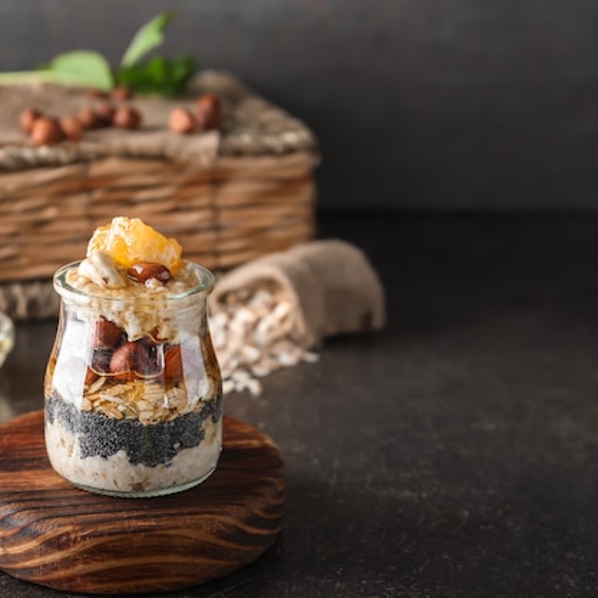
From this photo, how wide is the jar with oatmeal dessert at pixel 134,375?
approximately 7.2 cm
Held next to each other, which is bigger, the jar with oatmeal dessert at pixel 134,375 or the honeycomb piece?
the jar with oatmeal dessert
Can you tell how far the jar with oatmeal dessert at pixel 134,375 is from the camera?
approximately 82.9 cm
